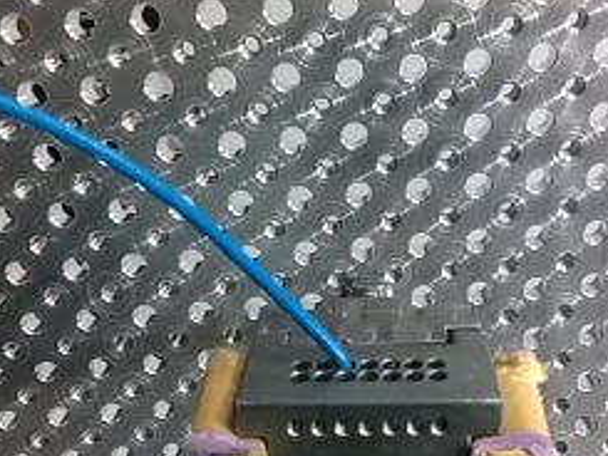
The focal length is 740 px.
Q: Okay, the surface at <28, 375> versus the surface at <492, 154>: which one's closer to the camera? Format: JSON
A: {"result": "surface at <492, 154>"}
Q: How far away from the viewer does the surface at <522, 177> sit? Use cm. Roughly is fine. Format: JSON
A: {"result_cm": 28}
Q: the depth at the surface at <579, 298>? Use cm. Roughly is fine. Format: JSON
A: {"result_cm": 30}
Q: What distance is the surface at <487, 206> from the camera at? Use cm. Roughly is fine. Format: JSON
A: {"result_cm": 29}
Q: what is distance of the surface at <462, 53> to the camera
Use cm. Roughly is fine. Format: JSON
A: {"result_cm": 27}
